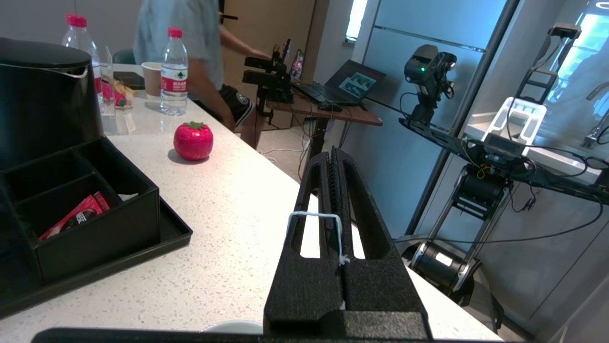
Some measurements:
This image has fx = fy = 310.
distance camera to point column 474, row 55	127.2 centimetres
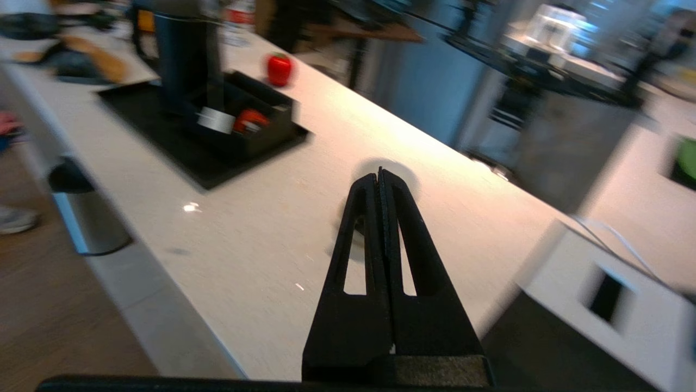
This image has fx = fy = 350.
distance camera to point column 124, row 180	52.2 centimetres
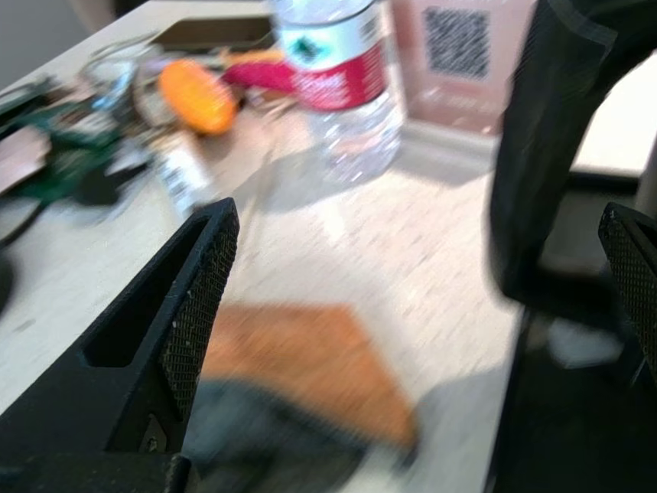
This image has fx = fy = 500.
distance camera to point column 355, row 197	34.6 centimetres
